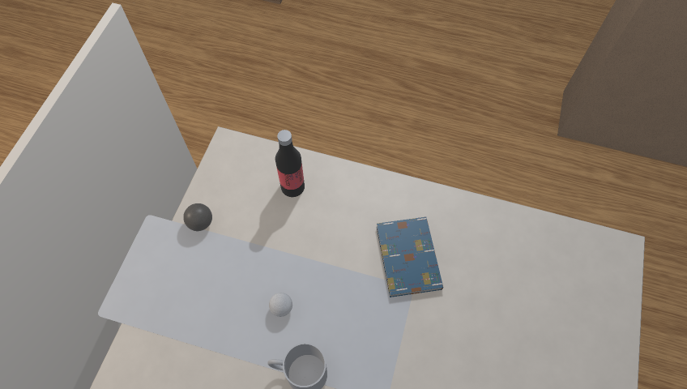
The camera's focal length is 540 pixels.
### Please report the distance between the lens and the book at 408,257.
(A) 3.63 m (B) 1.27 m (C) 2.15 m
B

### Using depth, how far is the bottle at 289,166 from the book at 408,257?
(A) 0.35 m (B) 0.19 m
A

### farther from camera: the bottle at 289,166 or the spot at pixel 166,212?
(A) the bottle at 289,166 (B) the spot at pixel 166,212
B

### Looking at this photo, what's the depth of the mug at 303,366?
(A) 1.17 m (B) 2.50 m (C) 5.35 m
A

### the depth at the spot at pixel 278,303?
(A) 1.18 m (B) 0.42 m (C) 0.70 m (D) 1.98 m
A

